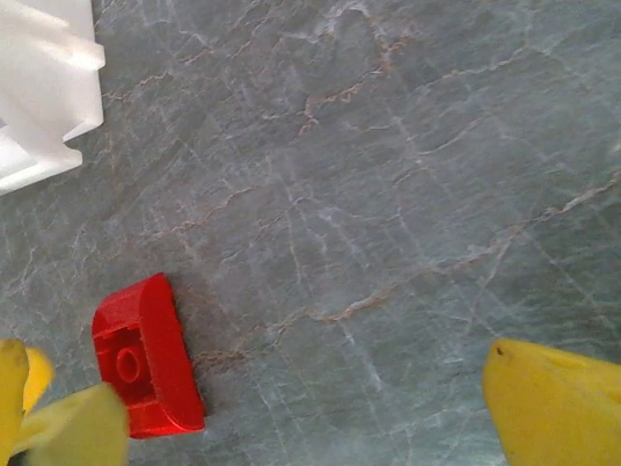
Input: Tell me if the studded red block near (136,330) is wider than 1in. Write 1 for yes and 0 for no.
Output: 1
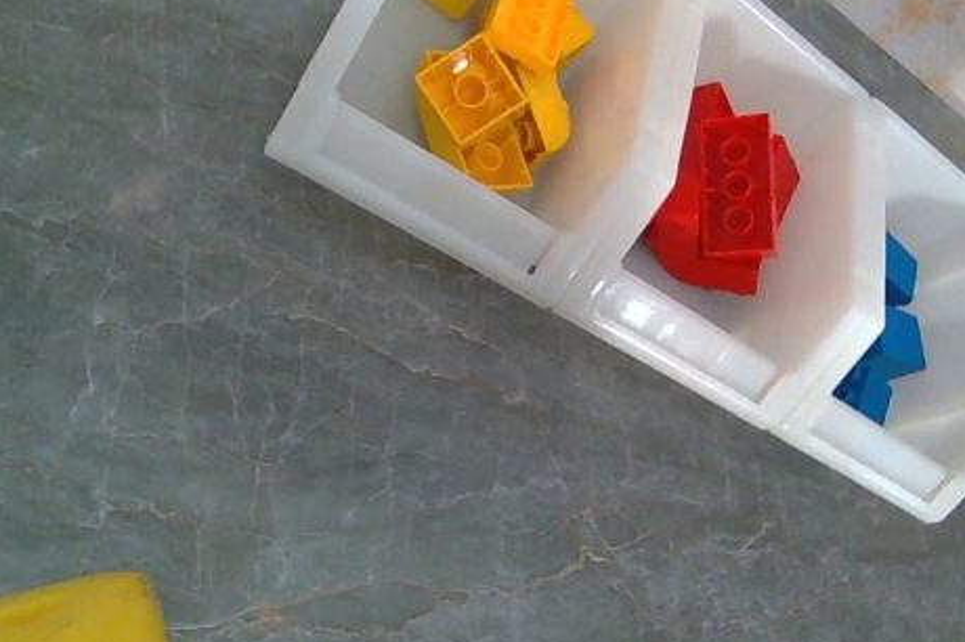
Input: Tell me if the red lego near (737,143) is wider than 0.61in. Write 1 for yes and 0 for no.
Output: 1
